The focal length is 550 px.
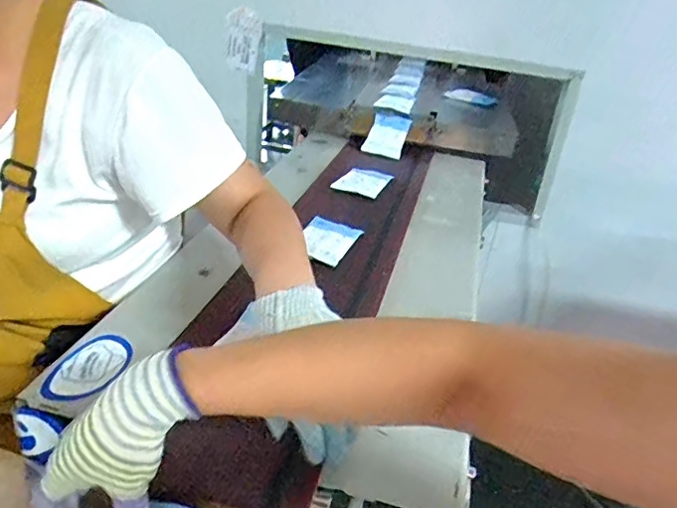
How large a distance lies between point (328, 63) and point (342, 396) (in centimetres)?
127.2

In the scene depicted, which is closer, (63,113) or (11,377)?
(63,113)

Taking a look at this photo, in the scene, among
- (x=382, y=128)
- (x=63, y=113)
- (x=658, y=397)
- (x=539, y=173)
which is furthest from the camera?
(x=539, y=173)

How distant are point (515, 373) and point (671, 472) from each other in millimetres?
87

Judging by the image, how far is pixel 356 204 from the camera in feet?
3.384

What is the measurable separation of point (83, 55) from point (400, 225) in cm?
63.1

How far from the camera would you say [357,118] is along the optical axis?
128.3 cm

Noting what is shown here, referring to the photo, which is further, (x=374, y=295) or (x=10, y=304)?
(x=374, y=295)

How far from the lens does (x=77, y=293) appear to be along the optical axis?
66.2cm

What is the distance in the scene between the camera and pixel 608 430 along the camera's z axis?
0.287 metres

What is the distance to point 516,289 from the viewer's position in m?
1.511

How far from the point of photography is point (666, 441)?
271 mm

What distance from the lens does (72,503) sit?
16.56 inches

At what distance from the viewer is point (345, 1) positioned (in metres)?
1.311

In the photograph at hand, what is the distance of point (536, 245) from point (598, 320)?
0.321 metres

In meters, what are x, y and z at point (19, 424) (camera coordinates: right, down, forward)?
(-0.308, 0.165, 0.534)

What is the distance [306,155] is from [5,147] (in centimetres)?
75.6

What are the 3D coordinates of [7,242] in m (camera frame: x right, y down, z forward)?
(-0.350, -0.013, 0.584)

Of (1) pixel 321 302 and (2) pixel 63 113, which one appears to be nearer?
(1) pixel 321 302

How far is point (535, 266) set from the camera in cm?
146.0

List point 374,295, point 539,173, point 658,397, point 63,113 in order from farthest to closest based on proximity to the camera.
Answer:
point 539,173
point 374,295
point 63,113
point 658,397

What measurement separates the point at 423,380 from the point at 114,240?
1.476ft

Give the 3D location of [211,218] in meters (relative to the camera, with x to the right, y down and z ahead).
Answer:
(-0.154, -0.043, 0.670)
